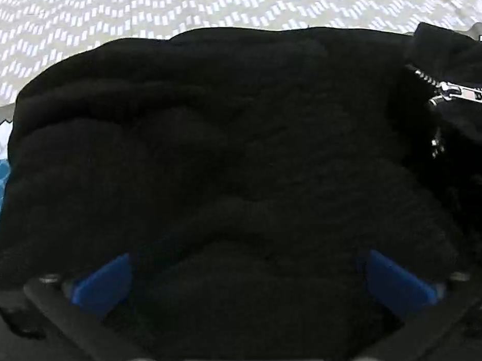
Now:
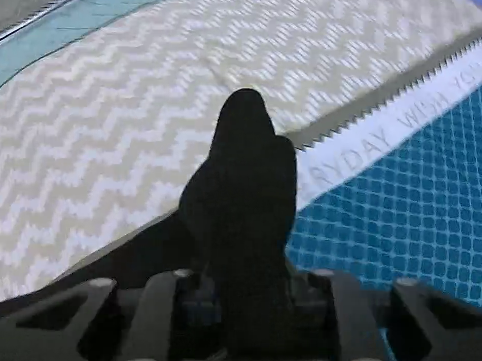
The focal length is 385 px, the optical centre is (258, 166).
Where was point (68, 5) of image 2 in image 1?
out of view
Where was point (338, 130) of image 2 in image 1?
out of view
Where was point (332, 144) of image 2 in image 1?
out of view
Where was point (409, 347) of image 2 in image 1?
on the gripper
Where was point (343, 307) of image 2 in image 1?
on the gripper
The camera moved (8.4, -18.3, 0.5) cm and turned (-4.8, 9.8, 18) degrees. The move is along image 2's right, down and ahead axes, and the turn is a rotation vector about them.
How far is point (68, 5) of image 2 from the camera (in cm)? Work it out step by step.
Match in image 1: out of view, so can't triangulate
Depth ≈ 42.7 cm
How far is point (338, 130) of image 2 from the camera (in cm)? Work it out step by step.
Match in image 1: out of view, so can't triangulate
Depth ≈ 30.9 cm
